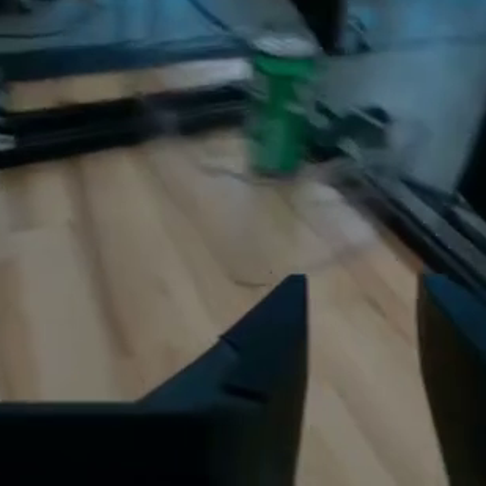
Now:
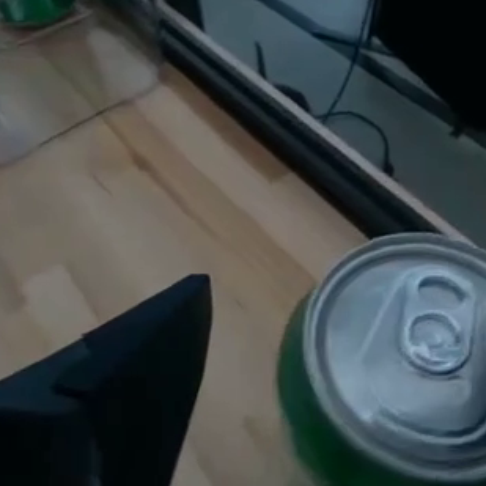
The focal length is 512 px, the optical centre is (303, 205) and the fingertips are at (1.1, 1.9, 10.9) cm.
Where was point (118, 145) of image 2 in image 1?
[354, 285]
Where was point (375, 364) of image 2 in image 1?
out of view
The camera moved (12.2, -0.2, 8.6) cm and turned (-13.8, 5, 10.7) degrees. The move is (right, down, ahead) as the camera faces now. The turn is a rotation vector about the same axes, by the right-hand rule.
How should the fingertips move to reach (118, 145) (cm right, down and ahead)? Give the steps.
Match in image 1: (354, 285)
Lens distortion: small
Corrected for the turn = (354, 285) rotated by (13.8, -5, -10.7) degrees = (311, 155)
Disparity in x = 311 - 118 = 193 px
Pixels from centre = 311 - 303 = 8 px
Depth = (focal length * move right - pixels from centre * move ahead) / disparity = (512 * 12.2 - 8 * 8.6) / 193 = (6246.4 - 68.8) / 193 = 6177.6 / 193 = 32.0 cm
Right of the camera = (x - centre x) * depth / focal length = (118 - 303) * 32.0 / 512 = -11.6 cm
Down from the camera = (y - centre y) * depth / focal length = (145 - 205) * 32.0 / 512 = -3.8 cm
Offset = (right, down, depth) - fingertips = (-11.6, -3.8, 32.0) - (1.1, 1.9, 10.9) = (-12.7, -5.7, 21.1) cm
Between the fingers? no
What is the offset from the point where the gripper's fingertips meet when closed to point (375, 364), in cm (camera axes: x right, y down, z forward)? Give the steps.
Match in image 1: out of view, so can't triangulate
Depth by eye ~ 9.8 cm
Right of the camera = (x - centre x) * depth / focal length = (375 - 303) * 9.8 / 512 = 1.4 cm
Down from the camera = (y - centre y) * depth / focal length = (364 - 205) * 9.8 / 512 = 3.0 cm
Offset = (right, down, depth) - fingertips = (1.4, 3.0, 9.8) - (1.1, 1.9, 10.9) = (0.3, 1.1, -1.1) cm
Between the fingers? yes
